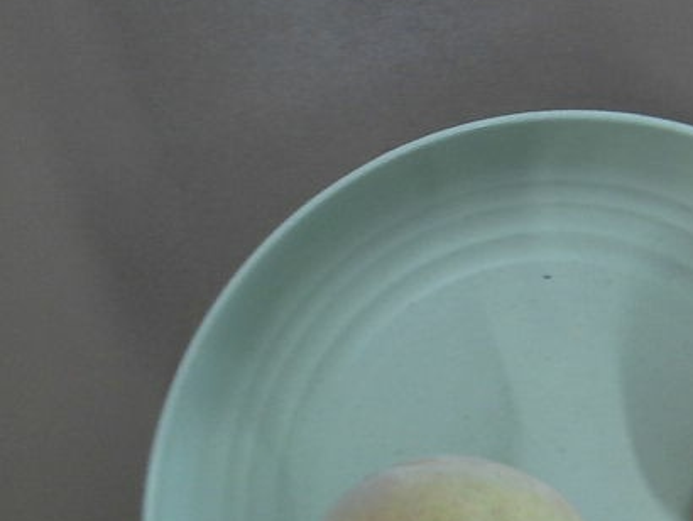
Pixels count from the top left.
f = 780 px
Checking: how far is point <599, 73> from my camera right now?
(a) 242 mm
(b) 161 mm
a
Point <193, 427> closer than 300 mm to the lens?
(a) Yes
(b) No
a
Measure how far point <159, 486> and point <416, 339> are from each other.
(a) 85 mm
(b) 573 mm
(c) 303 mm
(d) 161 mm
a
Find the distance between point <639, 176> and point <232, 208>.
(a) 563 mm
(b) 1188 mm
(c) 267 mm
(d) 127 mm
d
Where along the depth axis is point <232, 208>, counting from the camera?
(a) 255 mm
(b) 180 mm
(c) 360 mm
(d) 509 mm
a
